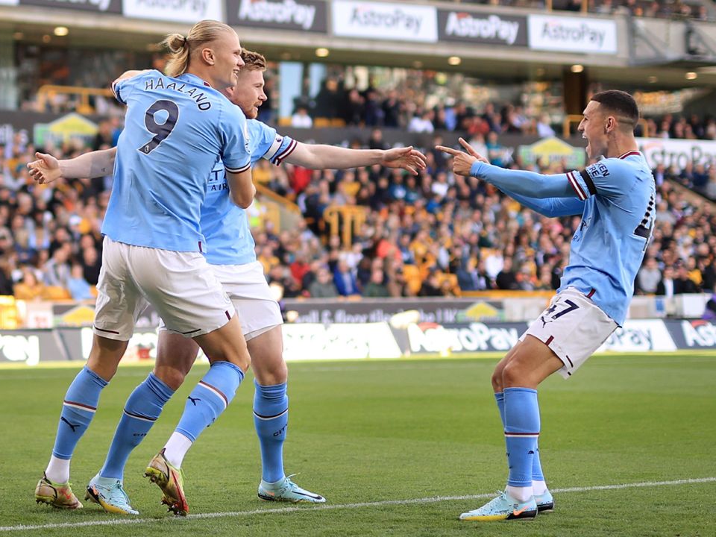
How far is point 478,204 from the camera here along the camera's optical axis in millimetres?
32625

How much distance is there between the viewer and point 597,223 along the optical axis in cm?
657

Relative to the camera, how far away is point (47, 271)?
77.8 feet

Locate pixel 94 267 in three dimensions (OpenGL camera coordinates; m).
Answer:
(-5.14, 0.02, -24.30)

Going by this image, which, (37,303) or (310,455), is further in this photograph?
(37,303)

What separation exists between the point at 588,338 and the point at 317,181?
84.8 feet

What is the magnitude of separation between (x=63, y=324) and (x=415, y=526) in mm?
17719

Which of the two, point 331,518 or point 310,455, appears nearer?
point 331,518

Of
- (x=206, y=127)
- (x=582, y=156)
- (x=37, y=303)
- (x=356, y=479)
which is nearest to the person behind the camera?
(x=206, y=127)

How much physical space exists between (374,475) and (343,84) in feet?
103

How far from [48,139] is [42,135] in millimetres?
274

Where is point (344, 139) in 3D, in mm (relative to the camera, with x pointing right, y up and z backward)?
(-372, 3494, -33625)

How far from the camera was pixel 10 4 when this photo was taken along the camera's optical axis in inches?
1211

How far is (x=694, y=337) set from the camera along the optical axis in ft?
84.3

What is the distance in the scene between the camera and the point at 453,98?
135 ft

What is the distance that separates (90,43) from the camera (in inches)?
1390

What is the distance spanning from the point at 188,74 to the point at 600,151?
7.33ft

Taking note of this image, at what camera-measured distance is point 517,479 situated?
6234mm

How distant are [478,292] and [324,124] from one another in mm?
9879

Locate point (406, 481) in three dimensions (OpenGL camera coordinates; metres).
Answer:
(0.29, -1.30, -7.60)

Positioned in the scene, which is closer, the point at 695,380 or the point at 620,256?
the point at 620,256

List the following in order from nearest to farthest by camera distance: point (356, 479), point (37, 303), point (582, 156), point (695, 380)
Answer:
point (356, 479), point (695, 380), point (37, 303), point (582, 156)

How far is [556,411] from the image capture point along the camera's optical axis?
12.7m
